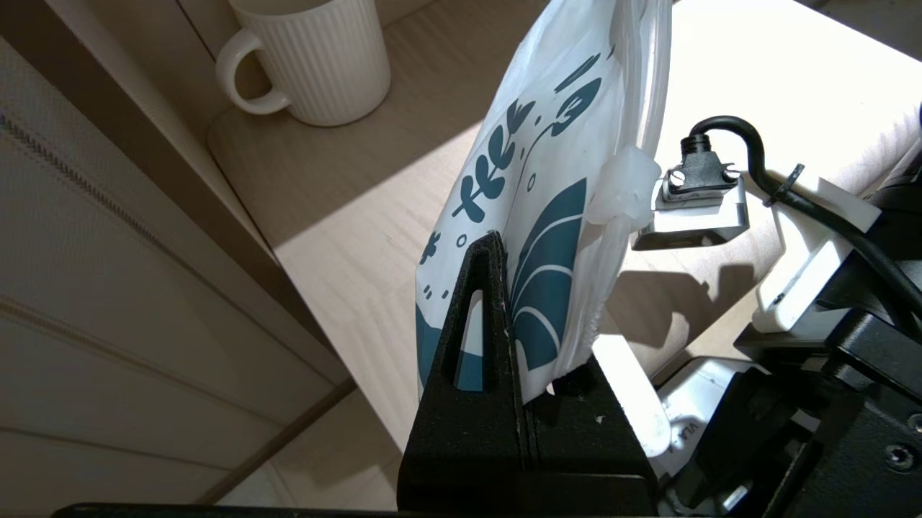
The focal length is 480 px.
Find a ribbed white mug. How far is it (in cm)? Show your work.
Position in the image: (315, 38)
Endpoints: (217, 62), (388, 62)
Apparent span = 388 - 217 = 171 px
Real span ≈ 11.2 cm
Distance from the camera = focal length * real span / apparent span = 480 * 11.2 / 171 = 31.4 cm
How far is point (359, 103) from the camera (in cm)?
34.3
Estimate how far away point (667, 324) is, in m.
0.262
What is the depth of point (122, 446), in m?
0.724
